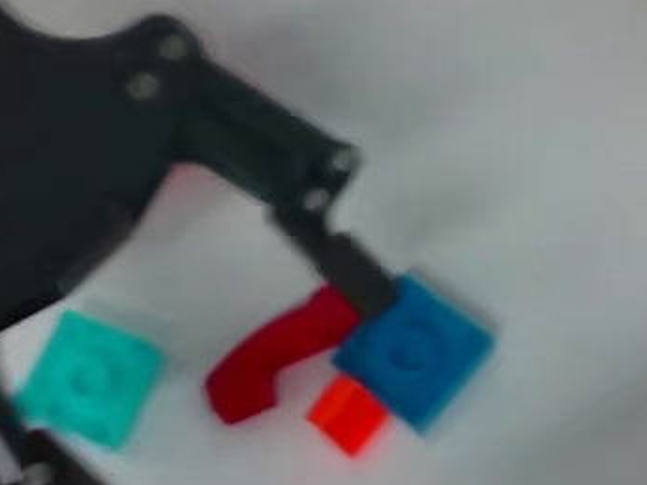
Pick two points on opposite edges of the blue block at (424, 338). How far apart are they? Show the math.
True size ≈ 3.1 cm
Opposite edges: (379, 395), (451, 305)
Size in the image = √((451 − 379)² + (395 − 305)²) = 115 px
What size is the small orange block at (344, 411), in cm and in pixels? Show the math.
True size ≈ 1.7 cm
Opposite edges: (324, 393), (372, 435)
Size in the image = √((372 − 324)² + (435 − 393)²) = 64 px
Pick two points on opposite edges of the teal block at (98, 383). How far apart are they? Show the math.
True size ≈ 3.2 cm
Opposite edges: (41, 357), (143, 405)
Size in the image = √((143 − 41)² + (405 − 357)²) = 113 px
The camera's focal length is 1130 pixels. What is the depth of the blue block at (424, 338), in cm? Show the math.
Distance = focal length × true size ÷ size in the image = 1130 × 3.1 ÷ 115 = 30.5 cm
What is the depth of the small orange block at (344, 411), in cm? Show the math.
Distance = focal length × true size ÷ size in the image = 1130 × 1.7 ÷ 64 = 30.0 cm
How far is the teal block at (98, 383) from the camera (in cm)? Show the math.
Distance = focal length × true size ÷ size in the image = 1130 × 3.2 ÷ 113 = 32.0 cm
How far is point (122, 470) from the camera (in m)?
0.32
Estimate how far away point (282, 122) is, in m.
0.22
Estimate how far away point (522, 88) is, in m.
0.33
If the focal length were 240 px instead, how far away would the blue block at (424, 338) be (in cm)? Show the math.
Distance = focal length × true size ÷ size in the image = 240 × 3.1 ÷ 115 = 6.5 cm
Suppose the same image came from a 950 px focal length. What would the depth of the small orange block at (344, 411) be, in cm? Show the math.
Distance = focal length × true size ÷ size in the image = 950 × 1.7 ÷ 64 = 25.2 cm
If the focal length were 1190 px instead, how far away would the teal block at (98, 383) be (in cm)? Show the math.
Distance = focal length × true size ÷ size in the image = 1190 × 3.2 ÷ 113 = 33.7 cm
